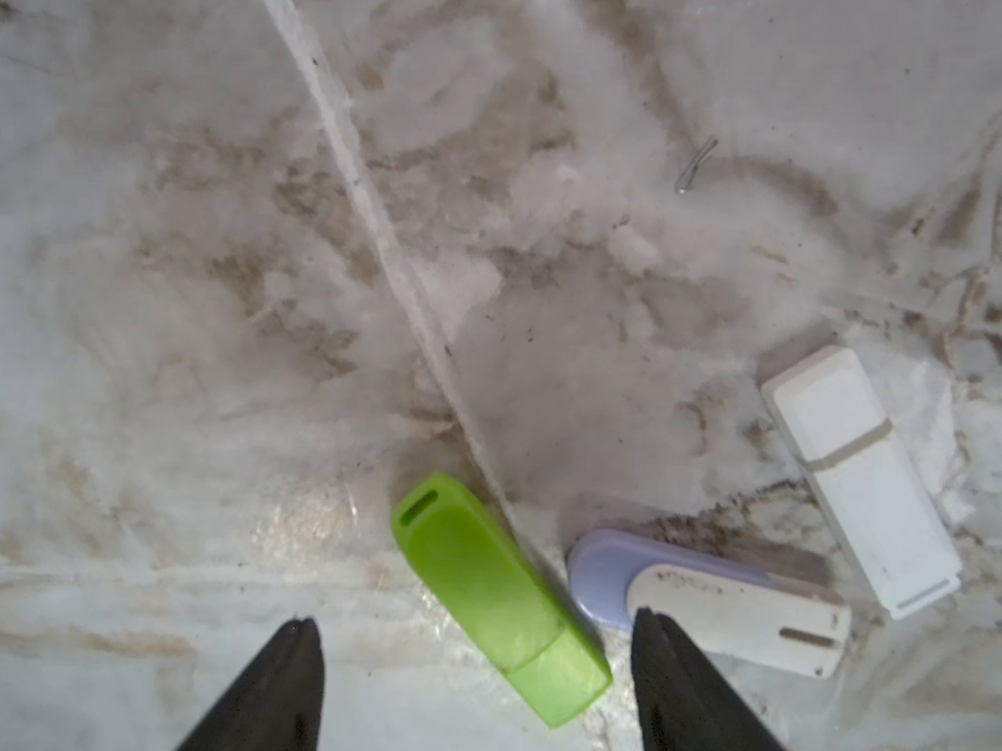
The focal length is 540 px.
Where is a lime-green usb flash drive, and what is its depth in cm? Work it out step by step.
Location: (464, 555)
Endpoints: (410, 492), (588, 705)
Size in pixels = sqrt((588 - 410)^2 + (705 - 492)^2) = 278 px
True size ≈ 5.7 cm
Depth = focal length * true size / size in pixels = 540 * 5.7 / 278 = 11.1 cm
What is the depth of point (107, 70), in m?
0.11
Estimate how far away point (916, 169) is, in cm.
10.9
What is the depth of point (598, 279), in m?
0.11
